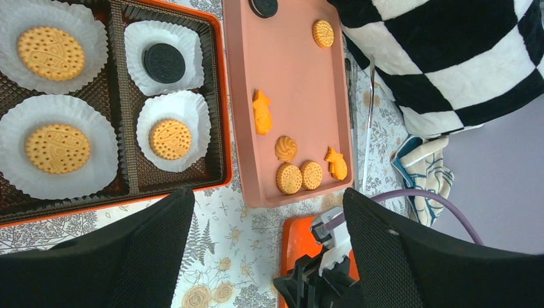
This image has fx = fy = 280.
1. How far ahead, along the approach direction, is the black cookie at column 163, row 58 from the gripper fingers? Tell me briefly.
21.2 centimeters forward.
2. Give the straight-line distance between the white paper liner at column 42, row 110 and the tool tip. Tell me briefly.
About 23.9 centimeters straight-line.
3. Is the black cookie at column 163, row 58 positioned to the left or right of the gripper in this frame? Tell me briefly.
Left for the black cookie at column 163, row 58.
4. Is the pink tray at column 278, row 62 less than 42 centimeters away from the gripper tips or not? True or false?
True.
